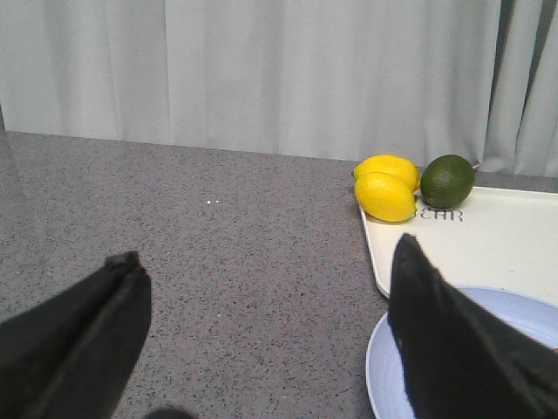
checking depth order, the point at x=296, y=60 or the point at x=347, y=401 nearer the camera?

The point at x=347, y=401

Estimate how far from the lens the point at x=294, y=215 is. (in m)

0.564 m

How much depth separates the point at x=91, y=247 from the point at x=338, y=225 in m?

0.073 m

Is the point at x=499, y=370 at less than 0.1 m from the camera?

Yes

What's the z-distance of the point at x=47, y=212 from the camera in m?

0.532 m

